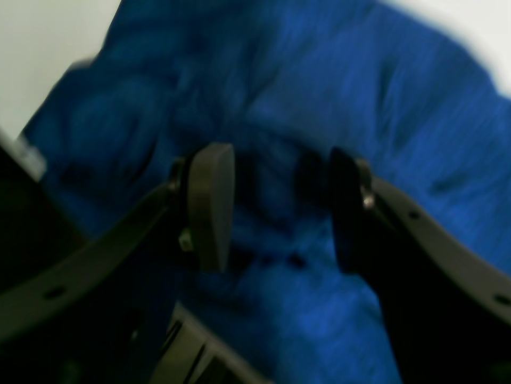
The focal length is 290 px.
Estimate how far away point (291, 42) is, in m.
0.16
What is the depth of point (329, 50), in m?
0.16
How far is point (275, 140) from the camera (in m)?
0.15
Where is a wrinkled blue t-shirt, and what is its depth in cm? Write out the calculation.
Location: (287, 78)
Endpoints: (228, 342), (459, 46)
Span in the image = √((459 − 228)² + (342 − 46)²) = 375 px
True span ≈ 22.1 cm
Depth = focal length × true span / span in the image = 290 × 22.1 / 375 = 17.1 cm
